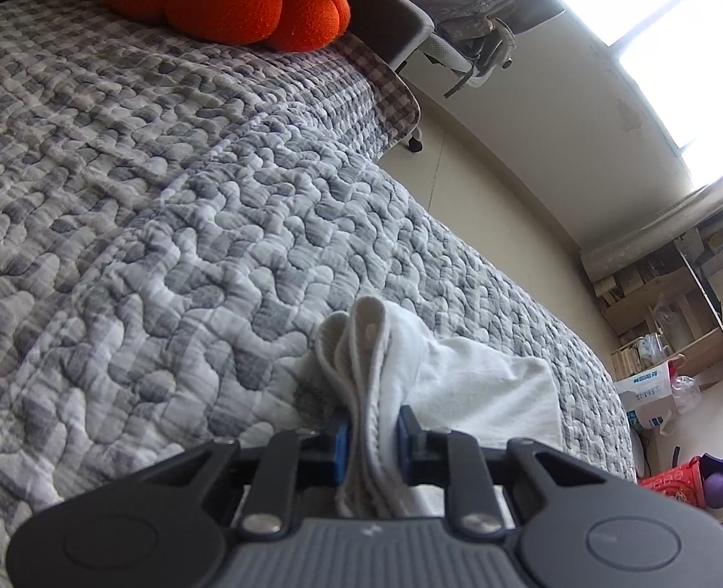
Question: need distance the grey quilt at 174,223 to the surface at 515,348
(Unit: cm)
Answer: 27.1

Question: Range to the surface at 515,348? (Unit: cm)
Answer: 29.9

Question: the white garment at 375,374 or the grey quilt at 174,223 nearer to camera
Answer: white garment

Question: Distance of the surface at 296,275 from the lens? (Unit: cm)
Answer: 19.3

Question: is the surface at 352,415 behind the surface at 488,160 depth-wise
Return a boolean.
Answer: false

